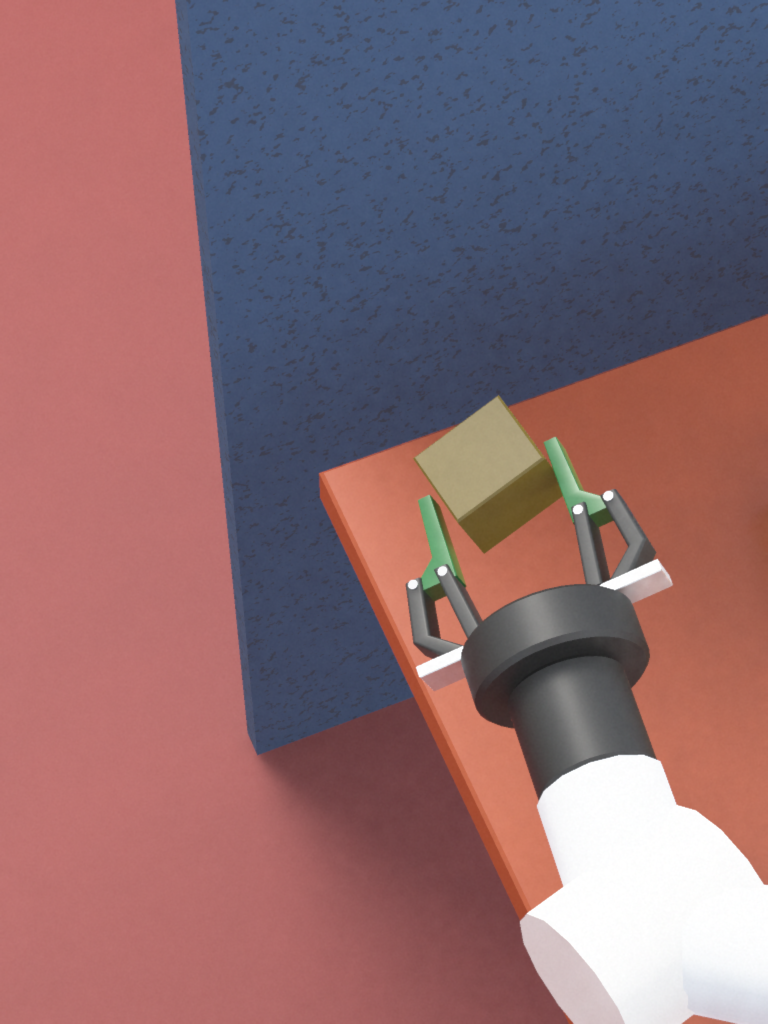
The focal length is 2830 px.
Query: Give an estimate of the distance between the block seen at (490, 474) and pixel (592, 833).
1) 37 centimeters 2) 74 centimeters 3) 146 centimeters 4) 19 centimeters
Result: 4) 19 centimeters
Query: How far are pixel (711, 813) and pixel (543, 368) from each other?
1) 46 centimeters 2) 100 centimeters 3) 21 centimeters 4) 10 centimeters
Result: 1) 46 centimeters
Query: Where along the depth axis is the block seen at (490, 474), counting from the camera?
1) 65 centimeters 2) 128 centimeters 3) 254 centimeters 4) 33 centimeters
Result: 2) 128 centimeters
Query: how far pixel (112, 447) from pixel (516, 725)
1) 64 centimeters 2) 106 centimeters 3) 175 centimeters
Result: 2) 106 centimeters
